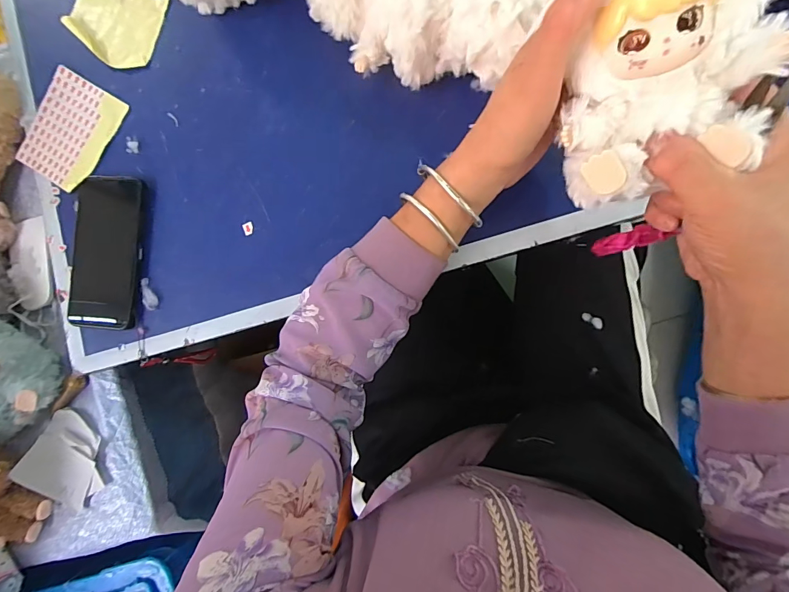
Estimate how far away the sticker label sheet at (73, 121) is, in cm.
46.0
